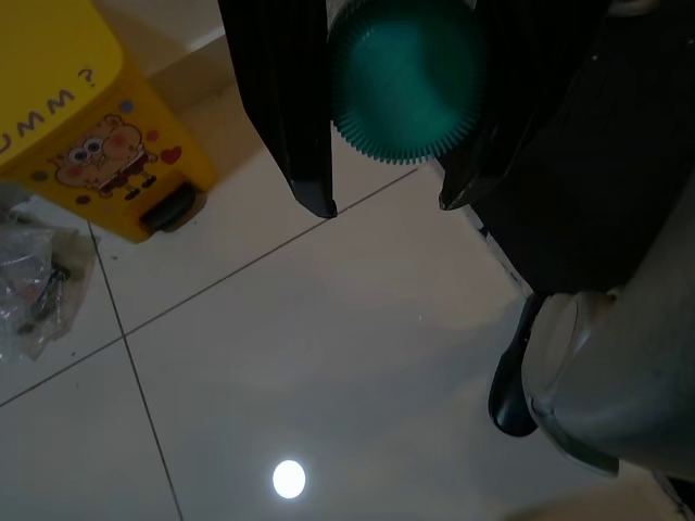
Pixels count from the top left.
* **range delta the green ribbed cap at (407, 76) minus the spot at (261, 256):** -60 cm.
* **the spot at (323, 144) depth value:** 8 cm.
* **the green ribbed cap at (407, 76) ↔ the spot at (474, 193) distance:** 3 cm.
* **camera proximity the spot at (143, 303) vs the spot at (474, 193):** The spot at (474, 193).
